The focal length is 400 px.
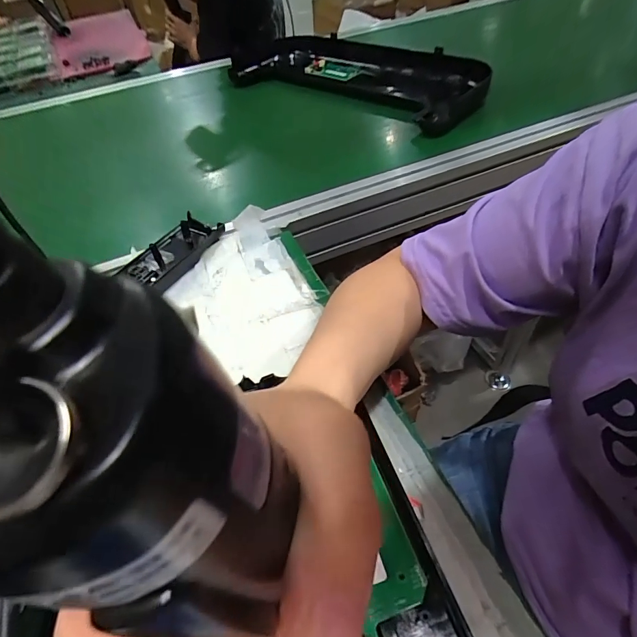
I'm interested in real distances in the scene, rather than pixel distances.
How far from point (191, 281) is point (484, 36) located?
108.7cm

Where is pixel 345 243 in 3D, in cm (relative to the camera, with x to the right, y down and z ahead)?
(3.8, -10.4, 55.6)

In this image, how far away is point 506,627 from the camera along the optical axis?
0.222 m

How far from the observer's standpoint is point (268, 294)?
1.324ft

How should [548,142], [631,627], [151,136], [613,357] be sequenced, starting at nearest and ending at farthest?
[613,357]
[631,627]
[548,142]
[151,136]

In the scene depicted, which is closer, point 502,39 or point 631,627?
point 631,627

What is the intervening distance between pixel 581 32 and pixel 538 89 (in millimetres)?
177

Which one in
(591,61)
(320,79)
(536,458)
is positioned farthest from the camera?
(591,61)

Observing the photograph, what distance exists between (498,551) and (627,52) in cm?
166.9

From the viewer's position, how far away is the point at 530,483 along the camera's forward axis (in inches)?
14.66

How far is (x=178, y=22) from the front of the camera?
4.514ft

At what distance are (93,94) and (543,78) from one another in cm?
127.0

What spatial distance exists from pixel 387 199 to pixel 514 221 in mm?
278

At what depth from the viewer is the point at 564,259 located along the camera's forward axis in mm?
246

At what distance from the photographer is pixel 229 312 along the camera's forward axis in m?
0.394

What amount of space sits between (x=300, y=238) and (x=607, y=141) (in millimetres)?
346

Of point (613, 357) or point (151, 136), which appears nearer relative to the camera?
point (613, 357)

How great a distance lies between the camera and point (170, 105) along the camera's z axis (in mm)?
842

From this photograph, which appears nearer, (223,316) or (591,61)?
(223,316)

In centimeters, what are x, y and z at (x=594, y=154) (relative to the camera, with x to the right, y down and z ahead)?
(15.9, -9.4, 23.0)

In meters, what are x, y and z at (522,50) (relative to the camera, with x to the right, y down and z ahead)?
(0.572, -0.752, 1.121)

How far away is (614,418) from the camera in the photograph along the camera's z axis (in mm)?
244

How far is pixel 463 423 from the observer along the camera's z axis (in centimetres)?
115.0
